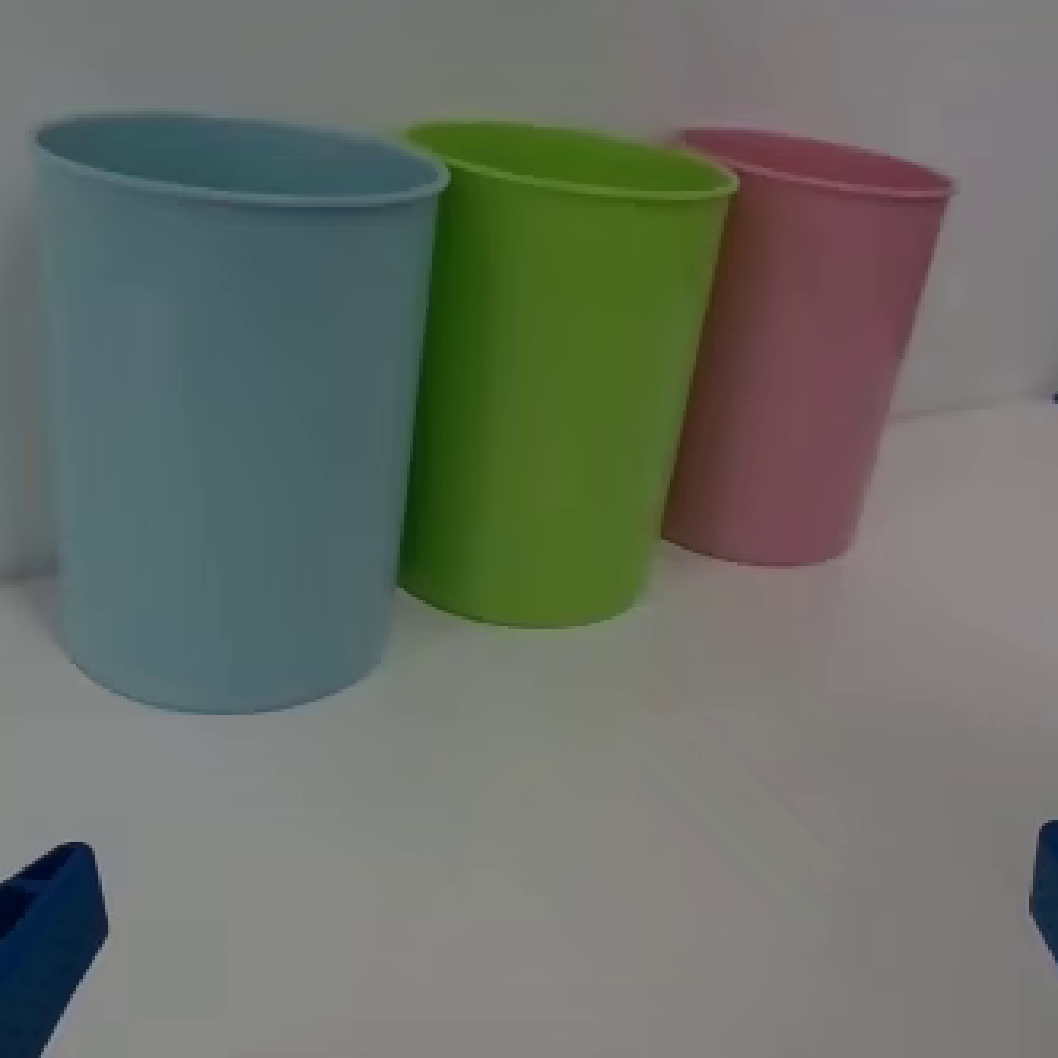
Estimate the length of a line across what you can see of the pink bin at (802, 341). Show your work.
Actual size: about 26.6 cm
Edge pixels: (775, 567), (814, 140)
Size in the image = sqrt((814 - 775)^2 + (567 - 140)^2) = 429 px
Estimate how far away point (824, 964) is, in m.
0.449
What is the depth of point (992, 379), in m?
1.064
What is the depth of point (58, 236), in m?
0.461
